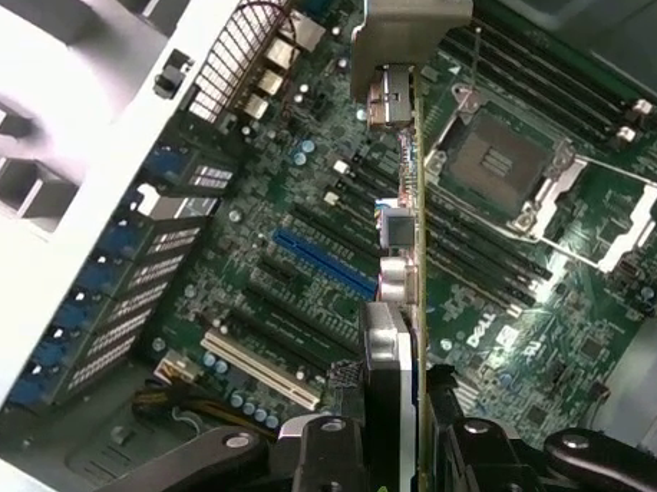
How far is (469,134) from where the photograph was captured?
1.198 ft

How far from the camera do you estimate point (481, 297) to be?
0.375 meters

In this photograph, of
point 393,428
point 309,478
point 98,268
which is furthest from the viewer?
point 98,268

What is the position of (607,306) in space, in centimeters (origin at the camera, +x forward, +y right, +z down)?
(37.2, 18.9, 4.1)

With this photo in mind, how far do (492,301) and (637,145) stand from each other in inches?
5.64

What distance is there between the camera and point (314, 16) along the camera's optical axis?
1.170 ft

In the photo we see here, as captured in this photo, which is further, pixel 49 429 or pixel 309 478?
pixel 49 429

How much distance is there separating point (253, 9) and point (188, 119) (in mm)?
65

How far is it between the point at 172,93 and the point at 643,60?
278 mm

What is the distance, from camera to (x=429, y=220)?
371 mm

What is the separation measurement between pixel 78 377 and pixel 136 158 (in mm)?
137

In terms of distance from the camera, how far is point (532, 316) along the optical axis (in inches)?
14.74

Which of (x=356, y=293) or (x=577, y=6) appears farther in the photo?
(x=356, y=293)

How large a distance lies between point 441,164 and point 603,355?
170 millimetres

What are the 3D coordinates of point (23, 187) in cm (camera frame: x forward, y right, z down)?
(37.9, -20.0, -3.9)

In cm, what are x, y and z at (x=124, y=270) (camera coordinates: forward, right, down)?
(27.5, -9.7, 1.1)

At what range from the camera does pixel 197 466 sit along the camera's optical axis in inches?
3.83

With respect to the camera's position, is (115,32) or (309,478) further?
(115,32)

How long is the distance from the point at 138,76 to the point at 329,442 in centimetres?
35.0

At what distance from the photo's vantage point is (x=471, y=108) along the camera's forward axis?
0.363 m

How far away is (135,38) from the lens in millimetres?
388

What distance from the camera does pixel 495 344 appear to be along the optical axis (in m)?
0.377

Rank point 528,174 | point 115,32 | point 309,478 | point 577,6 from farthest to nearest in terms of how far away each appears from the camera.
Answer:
point 115,32 > point 528,174 > point 577,6 > point 309,478
